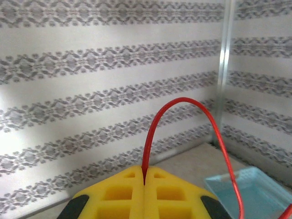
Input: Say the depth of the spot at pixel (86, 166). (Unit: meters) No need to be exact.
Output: 0.66 meters
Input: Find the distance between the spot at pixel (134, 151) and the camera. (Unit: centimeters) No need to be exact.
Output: 75 centimeters
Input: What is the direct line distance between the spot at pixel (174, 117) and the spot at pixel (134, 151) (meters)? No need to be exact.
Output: 0.23 meters
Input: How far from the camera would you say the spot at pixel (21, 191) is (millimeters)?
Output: 573 millimeters
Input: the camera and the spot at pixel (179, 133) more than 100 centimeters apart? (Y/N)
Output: N
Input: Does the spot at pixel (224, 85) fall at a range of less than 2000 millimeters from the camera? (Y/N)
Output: Y
